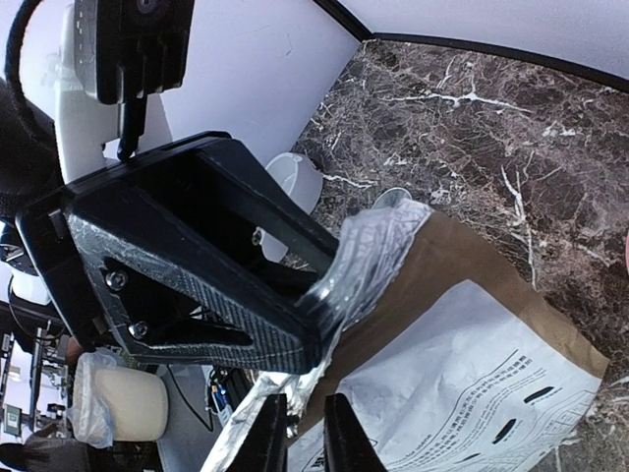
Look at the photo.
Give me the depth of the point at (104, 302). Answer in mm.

The point at (104, 302) lies at roughly 100mm from the camera.

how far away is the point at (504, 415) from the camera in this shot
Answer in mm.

The scene depth at the point at (504, 415) is 138mm.

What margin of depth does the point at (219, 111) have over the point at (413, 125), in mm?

Relative to the point at (413, 125), the point at (219, 111) is further back by 173mm.

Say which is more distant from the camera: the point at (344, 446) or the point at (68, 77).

In terms of distance to the camera, between the point at (344, 446) and the point at (68, 77) the larger belongs to the point at (68, 77).

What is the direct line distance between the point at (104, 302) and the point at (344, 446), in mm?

distance from the point at (104, 302) to the point at (344, 446) is roughly 89mm

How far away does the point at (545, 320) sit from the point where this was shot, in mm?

The distance from the camera to the point at (545, 320) comes out to 114mm.

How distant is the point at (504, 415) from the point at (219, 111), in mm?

Going straight from the point at (219, 111) to the point at (504, 415) covers 701mm.

